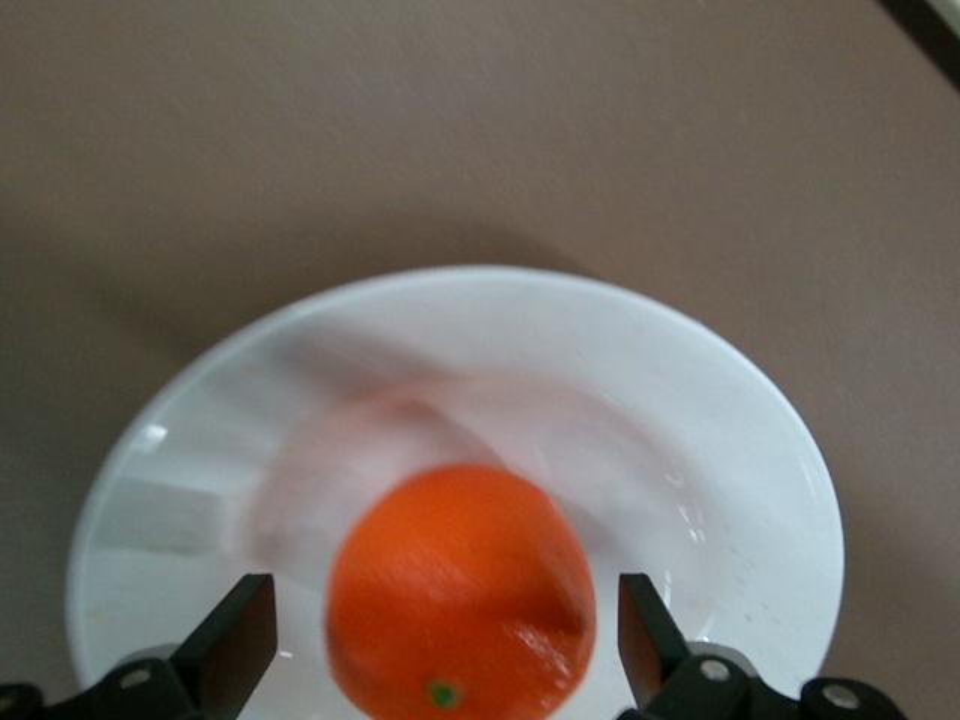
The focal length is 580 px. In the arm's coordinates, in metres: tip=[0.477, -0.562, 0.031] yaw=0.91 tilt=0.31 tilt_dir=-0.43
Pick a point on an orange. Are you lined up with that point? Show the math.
Orange: pixel (458, 593)
Going straight down, the gripper lands at: (448, 586)
Gap right in the image ≈ 0.003 m
Gap up in the image ≈ 0.015 m
Image right, in the arm's axes = (cos(yaw), sin(yaw)) = (cos(0.91), sin(0.91)) = (0.614, 0.790)
Image up, in the arm's axes = (-sin(yaw), cos(yaw)) = (-0.790, 0.614)
Move = gap right × image right + gap up × image up = 0.003 × (0.614, 0.790) + 0.015 × (-0.790, 0.614) = (-0.010, 0.012) m
New position = tip + move = (0.477, -0.562) + (-0.010, 0.012) = (0.467, -0.550) m
Length of the move = √((-0.010)² + 0.012²) = 0.016 m
Lined up (within 0.02 m)? 0.016 < 0.02, so yes
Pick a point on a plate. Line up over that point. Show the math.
Plate: pixel (602, 374)
Going straight down, the gripper lands at: (448, 586)
Gap right in the image ≈ 0.045 m
Gap up in the image ≈ 0.056 m
Image right, in the arm's axes = (cos(yaw), sin(yaw)) = (cos(0.91), sin(0.91)) = (0.614, 0.790)
Image up, in the arm's axes = (-sin(yaw), cos(yaw)) = (-0.790, 0.614)
Move = gap right × image right + gap up × image up = 0.045 × (0.614, 0.790) + 0.056 × (-0.790, 0.614) = (-0.017, 0.070) m
New position = tip + move = (0.477, -0.562) + (-0.017, 0.070) = (0.460, -0.492) m
Length of the move = √((-0.017)² + 0.070²) = 0.072 m
Already lined up (within 0.02 m)? 0.072 ≥ 0.02, so no
